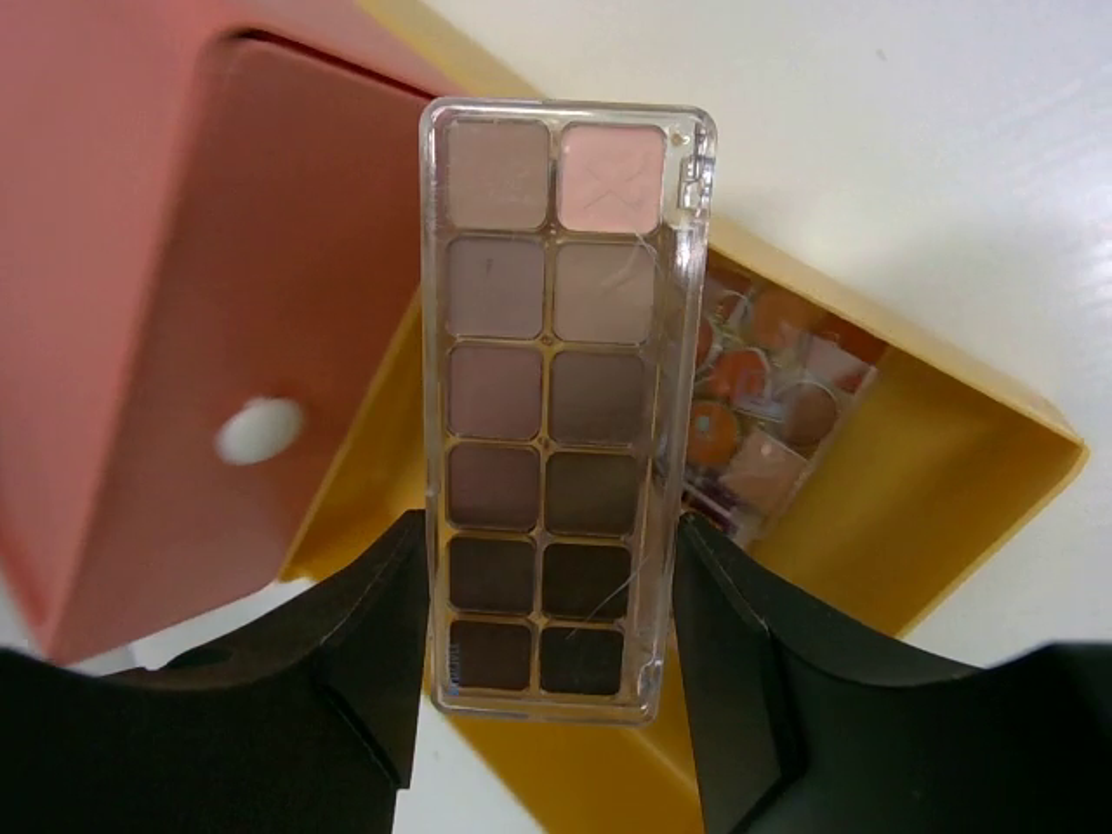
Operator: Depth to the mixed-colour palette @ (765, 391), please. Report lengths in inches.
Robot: It's roughly 8.1 inches from the lens.
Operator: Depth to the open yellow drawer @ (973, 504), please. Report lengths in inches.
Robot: It's roughly 6.3 inches from the lens.
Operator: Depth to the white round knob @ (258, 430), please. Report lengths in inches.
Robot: It's roughly 7.0 inches from the lens.
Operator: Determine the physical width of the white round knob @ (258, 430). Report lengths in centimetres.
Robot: Best guess: 2.4 centimetres.
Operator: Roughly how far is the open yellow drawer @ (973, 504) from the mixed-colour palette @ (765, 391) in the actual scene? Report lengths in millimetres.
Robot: My estimate is 65 millimetres.
